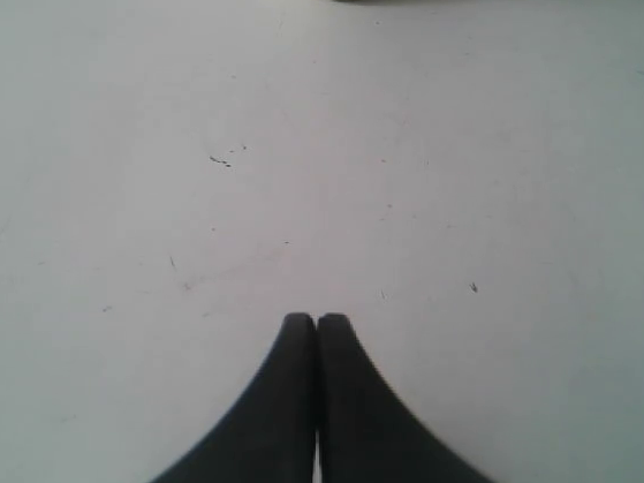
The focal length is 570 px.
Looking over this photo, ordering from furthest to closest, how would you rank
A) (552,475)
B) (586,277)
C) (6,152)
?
1. (6,152)
2. (586,277)
3. (552,475)

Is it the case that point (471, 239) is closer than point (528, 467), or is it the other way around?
point (528, 467)

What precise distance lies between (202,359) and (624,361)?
0.592 feet

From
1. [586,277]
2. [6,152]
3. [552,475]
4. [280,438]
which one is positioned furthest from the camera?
[6,152]

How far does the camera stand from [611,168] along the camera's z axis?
0.332m

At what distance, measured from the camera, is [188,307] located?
10.65 inches

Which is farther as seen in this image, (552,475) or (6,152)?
(6,152)

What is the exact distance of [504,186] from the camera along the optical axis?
0.323 metres

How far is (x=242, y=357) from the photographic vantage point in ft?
0.824

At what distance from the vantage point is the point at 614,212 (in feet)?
1.019

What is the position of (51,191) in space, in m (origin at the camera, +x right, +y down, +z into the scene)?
(-0.157, -0.029, 0.325)

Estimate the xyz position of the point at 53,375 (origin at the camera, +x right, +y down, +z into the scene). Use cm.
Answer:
(-11.6, 5.7, 24.8)

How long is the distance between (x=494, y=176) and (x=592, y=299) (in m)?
0.088

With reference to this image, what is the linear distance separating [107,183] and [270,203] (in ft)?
0.320

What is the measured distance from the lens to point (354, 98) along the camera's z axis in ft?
1.219

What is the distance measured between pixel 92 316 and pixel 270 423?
8.51 inches

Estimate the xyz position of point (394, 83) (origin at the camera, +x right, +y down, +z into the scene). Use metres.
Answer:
(0.049, -0.107, 0.380)

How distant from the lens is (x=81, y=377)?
24.6 cm

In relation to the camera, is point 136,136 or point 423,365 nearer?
point 423,365

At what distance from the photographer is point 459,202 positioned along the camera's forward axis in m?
0.315

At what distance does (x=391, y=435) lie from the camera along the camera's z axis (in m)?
0.074

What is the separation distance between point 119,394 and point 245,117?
192 millimetres

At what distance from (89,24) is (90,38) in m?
0.018
